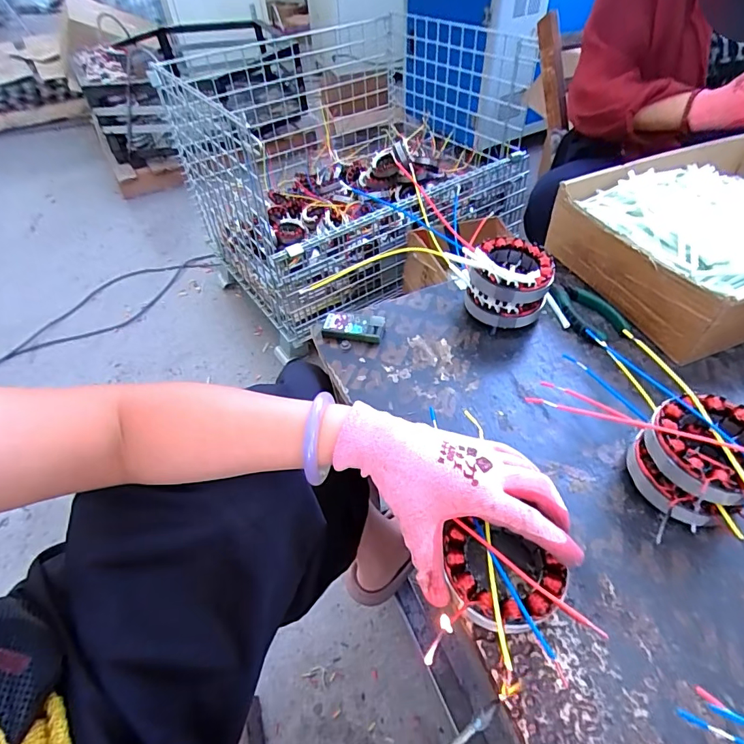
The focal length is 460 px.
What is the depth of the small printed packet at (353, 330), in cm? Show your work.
Opposite edges: (323, 323), (384, 330)
Actual span: about 6.9 cm
Apparent span = sqrt((384 - 323)^2 + (330 - 323)^2) = 61 px
Distance from the camera = focal length * actual span / apparent span = 460 * 6.9 / 61 = 52.0 cm
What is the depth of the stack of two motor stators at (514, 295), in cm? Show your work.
Opposite edges: (510, 236), (510, 330)
Actual span: about 10.4 cm
Apparent span = 330 - 236 = 94 px
Distance from the camera = focal length * actual span / apparent span = 460 * 10.4 / 94 = 50.9 cm
